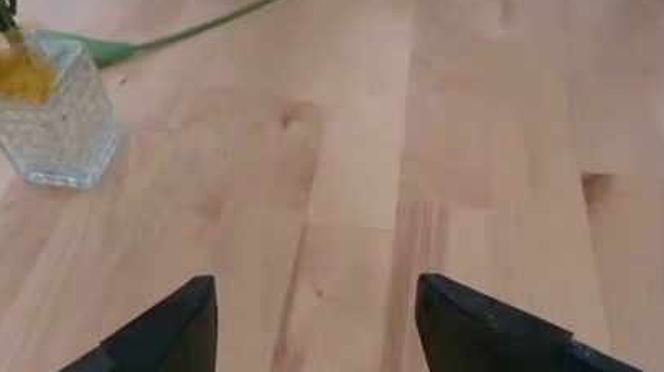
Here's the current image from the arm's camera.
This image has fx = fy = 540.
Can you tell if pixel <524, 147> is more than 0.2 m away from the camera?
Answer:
Yes
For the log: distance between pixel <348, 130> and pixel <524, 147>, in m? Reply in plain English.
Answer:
distance from pixel <348, 130> to pixel <524, 147> is roughly 0.101 m
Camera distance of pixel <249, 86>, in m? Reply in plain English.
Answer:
The camera sees pixel <249, 86> at a depth of 0.370 m.
